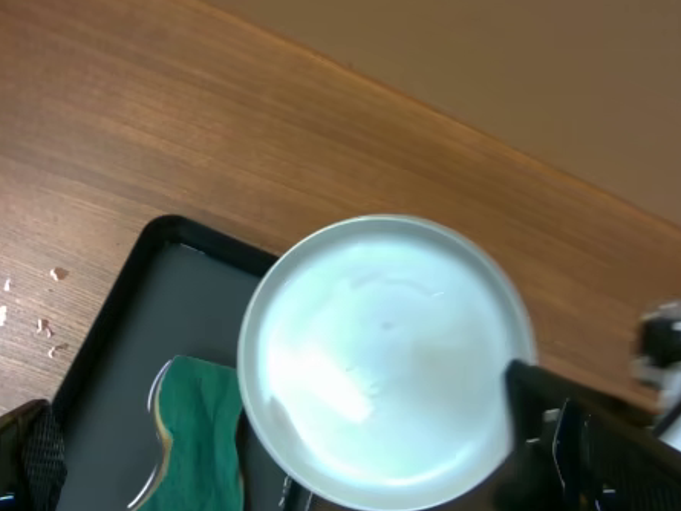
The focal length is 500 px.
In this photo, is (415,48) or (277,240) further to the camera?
(415,48)

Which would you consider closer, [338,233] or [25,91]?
[338,233]

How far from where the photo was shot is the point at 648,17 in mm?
438

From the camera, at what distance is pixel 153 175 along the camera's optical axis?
0.440m

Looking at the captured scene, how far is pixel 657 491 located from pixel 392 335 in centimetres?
26.8

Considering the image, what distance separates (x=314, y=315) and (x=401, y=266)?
0.223ft

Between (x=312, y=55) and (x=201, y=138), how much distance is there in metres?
0.173

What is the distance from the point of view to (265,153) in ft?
1.593

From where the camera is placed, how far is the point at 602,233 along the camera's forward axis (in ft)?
1.916

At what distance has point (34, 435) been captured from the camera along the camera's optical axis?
0.084 meters

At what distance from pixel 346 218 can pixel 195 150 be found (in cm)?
15.9

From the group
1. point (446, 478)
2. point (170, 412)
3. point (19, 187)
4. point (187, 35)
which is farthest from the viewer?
point (187, 35)

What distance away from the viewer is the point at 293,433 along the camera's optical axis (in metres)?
0.329

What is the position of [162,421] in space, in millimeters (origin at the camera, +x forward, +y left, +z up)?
(340, 124, -116)

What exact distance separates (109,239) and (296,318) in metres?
0.185

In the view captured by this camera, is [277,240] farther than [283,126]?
No

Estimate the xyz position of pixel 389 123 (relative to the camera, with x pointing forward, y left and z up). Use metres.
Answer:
(0.550, -0.053, 0.146)

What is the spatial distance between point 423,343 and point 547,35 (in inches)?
13.02

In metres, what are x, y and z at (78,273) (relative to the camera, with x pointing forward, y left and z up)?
(0.387, 0.211, -0.014)

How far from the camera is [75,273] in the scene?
1.268 feet

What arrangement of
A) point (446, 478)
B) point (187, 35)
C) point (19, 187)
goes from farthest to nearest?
point (187, 35), point (19, 187), point (446, 478)

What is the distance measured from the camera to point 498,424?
316 mm

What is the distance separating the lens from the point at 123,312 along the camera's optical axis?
382 mm
